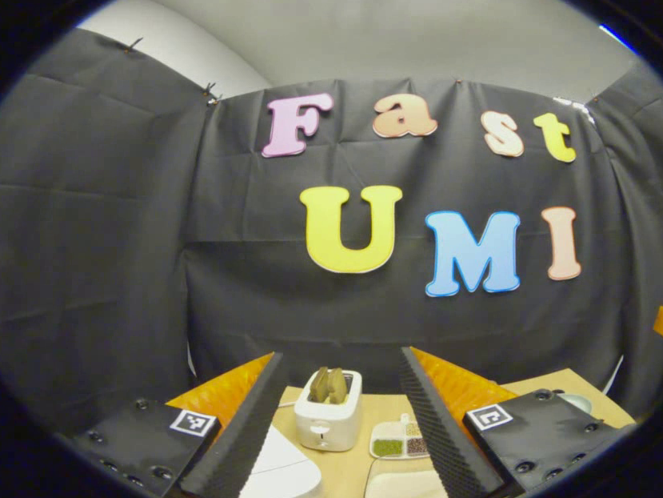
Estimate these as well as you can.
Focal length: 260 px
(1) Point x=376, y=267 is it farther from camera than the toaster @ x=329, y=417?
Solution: Yep
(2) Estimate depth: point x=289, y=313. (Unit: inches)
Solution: Approximately 35.2 in
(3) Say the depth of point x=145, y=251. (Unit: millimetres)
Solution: Approximately 811 mm
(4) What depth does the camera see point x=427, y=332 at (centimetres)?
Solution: Approximately 80.1 cm
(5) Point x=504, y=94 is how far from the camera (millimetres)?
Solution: Approximately 761 mm
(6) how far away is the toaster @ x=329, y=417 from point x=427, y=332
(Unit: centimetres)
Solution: Approximately 50.3 cm
